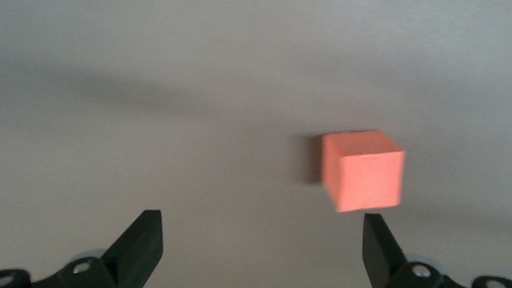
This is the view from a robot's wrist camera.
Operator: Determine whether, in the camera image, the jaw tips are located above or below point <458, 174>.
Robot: below
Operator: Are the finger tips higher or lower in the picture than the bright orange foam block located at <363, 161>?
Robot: lower
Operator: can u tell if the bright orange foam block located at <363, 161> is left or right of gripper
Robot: right
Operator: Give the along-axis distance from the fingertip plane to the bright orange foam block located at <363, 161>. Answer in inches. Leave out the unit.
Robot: 6.0
